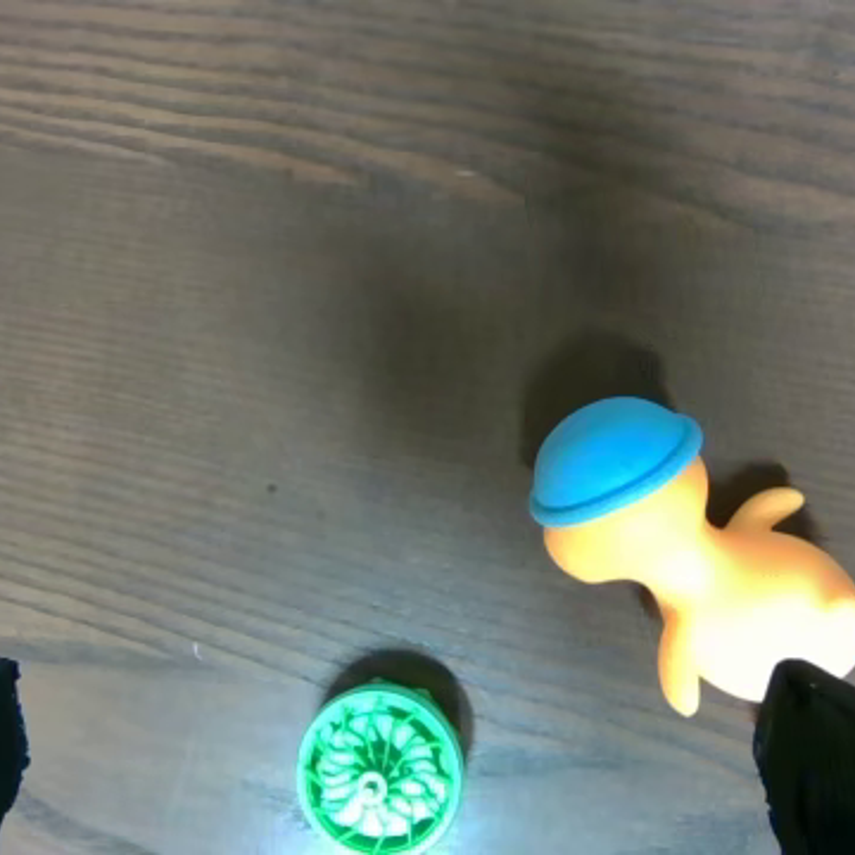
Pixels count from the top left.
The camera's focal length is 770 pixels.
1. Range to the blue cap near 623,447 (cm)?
The depth is 21.3 centimetres.
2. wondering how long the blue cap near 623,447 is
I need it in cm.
About 4.9 centimetres, I think.
